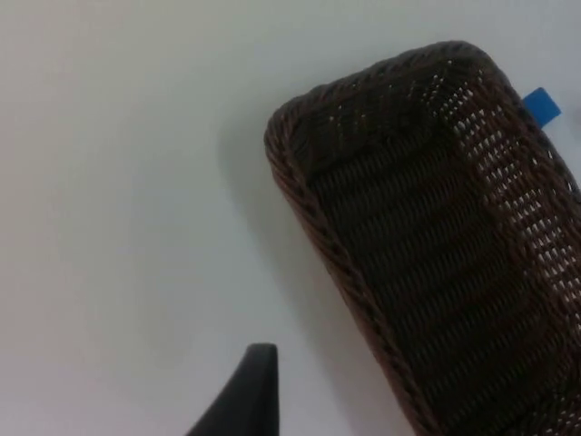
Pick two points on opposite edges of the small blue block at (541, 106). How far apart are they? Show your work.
Actual span ≈ 2.6 cm
Edges: (532, 94), (551, 119)
Apparent span = √((551 − 532)² + (119 − 94)²) = 31 px
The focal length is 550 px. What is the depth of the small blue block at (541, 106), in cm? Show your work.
Distance = focal length × actual span / apparent span = 550 × 2.6 / 31 = 46.1 cm
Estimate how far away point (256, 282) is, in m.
0.380
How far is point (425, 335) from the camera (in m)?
0.397
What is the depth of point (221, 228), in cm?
38.5
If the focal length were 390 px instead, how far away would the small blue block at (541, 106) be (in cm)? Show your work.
Distance = focal length × actual span / apparent span = 390 × 2.6 / 31 = 32.7 cm
